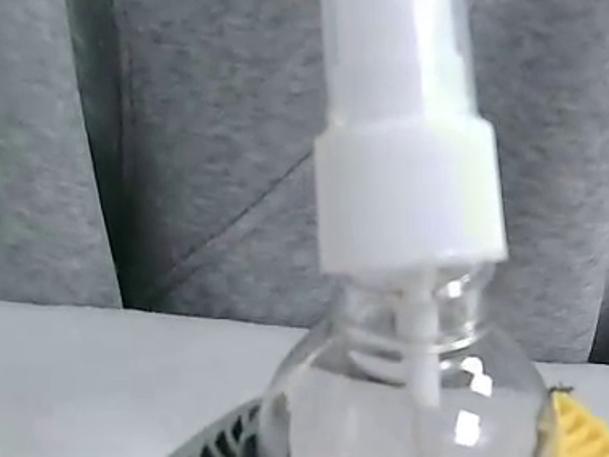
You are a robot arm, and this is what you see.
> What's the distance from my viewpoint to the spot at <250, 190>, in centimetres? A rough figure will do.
29 centimetres.
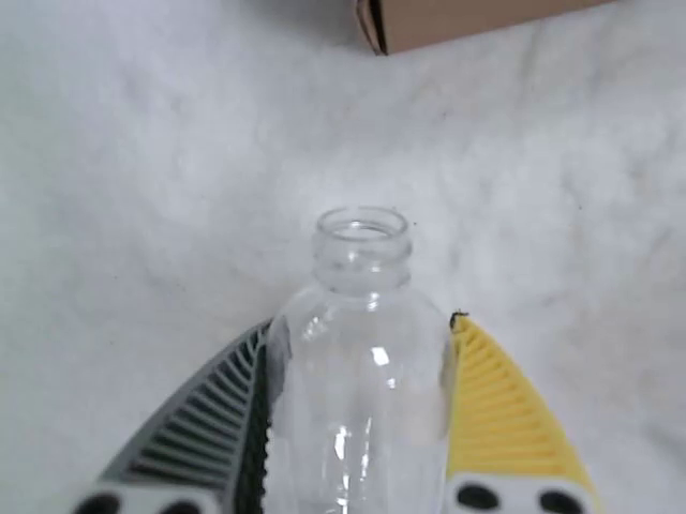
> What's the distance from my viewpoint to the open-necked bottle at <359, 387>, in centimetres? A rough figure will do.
13 centimetres.
